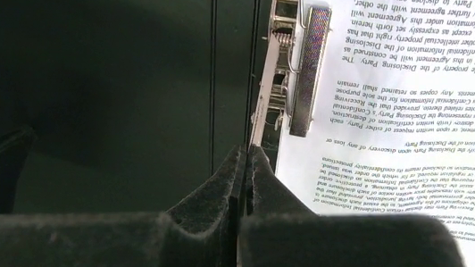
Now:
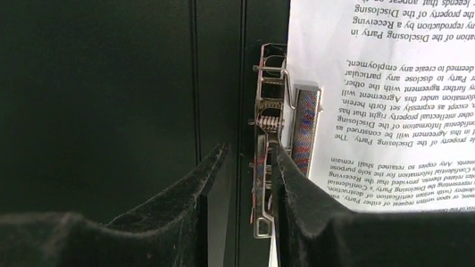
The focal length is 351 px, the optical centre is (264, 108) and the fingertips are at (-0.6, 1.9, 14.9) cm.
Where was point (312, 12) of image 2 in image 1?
out of view
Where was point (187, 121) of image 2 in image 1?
[204, 38]
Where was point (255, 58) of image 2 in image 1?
out of view
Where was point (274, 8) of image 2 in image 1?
out of view
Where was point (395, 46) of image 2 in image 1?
out of view
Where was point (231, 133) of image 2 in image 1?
[245, 52]
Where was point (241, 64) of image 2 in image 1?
out of view
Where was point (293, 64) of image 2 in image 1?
out of view
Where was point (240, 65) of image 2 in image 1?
out of view
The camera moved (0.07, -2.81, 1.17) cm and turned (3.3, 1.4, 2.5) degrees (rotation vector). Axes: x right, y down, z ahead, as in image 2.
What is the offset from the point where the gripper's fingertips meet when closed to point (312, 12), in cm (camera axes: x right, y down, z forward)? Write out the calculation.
In image 1: out of view, so can't triangulate
Estimated depth: about 12.9 cm
Right of the camera = (x - centre x) * depth / focal length = (312 - 264) * 12.9 / 351 = 1.8 cm
Down from the camera = (y - centre y) * depth / focal length = (12 - 108) * 12.9 / 351 = -3.5 cm
From the fingertips = (right, down, depth) - fingertips = (1.8, -3.5, 12.9) - (-0.6, 1.9, 14.9) = (2.4, -5.4, -2.0) cm
Between the fingers? no
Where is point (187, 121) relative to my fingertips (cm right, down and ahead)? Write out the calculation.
In image 1: (204, 38)
Lens distortion: small
Without the rotation = (204, 38) rotated by (-3.3, -1.4, -2.5) degrees = (193, 61)
Parallax in y = 61 - 121 = -60 px
Pixels from centre = 61 - 108 = -47 px
Depth = (focal length * move down - pixels from centre * move ahead) / parallax = (351 * (-2.81) - (-47) * 1.17) / (-60) = (-986.31 - (-54.99)) / (-60) = -931.32 / (-60) = 15.5 cm
Right of the camera = (x - centre x) * depth / focal length = (187 - 264) * 15.5 / 351 = -3.4 cm
Down from the camera = (y - centre y) * depth / focal length = (121 - 108) * 15.5 / 351 = 0.6 cm
From the fingertips = (right, down, depth) - fingertips = (-3.4, 0.6, 15.5) - (-0.6, 1.9, 14.9) = (-2.8, -1.3, 0.6) cm
Between the fingers? maybe
